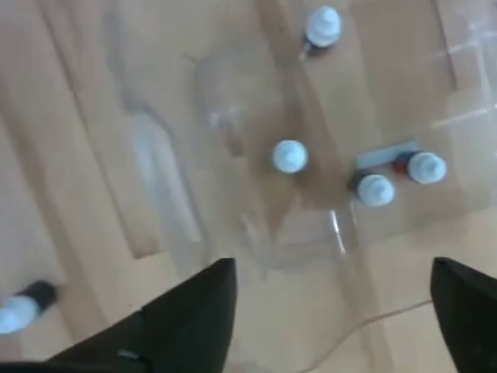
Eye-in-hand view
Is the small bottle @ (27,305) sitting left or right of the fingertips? left
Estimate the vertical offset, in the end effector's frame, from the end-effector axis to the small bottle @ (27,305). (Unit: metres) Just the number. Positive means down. 0.072
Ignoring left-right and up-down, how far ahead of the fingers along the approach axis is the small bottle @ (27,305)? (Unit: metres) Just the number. 0.095
